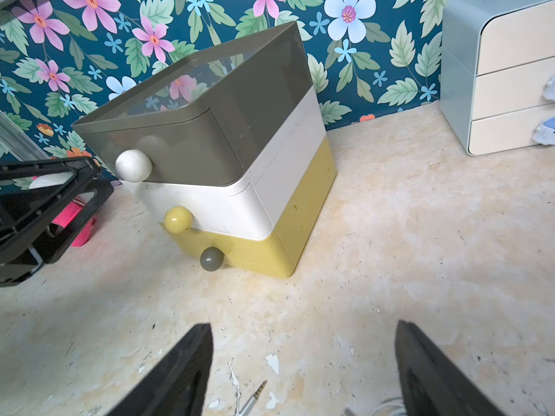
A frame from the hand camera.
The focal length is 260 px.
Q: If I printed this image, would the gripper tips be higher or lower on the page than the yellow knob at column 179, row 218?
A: lower
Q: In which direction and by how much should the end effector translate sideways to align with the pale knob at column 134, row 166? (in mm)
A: 148 to the left
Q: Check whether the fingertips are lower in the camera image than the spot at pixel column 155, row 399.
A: no
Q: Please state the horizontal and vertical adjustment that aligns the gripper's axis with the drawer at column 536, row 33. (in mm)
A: 247 to the right, 107 up
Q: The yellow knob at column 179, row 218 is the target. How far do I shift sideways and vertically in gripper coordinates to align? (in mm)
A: 127 to the left, 59 down
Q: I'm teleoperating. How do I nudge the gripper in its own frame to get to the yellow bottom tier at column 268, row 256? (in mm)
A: 33 to the left, 99 down, 161 forward
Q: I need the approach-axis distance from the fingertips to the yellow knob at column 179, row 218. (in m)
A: 0.169
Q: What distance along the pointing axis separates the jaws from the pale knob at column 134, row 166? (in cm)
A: 15.0
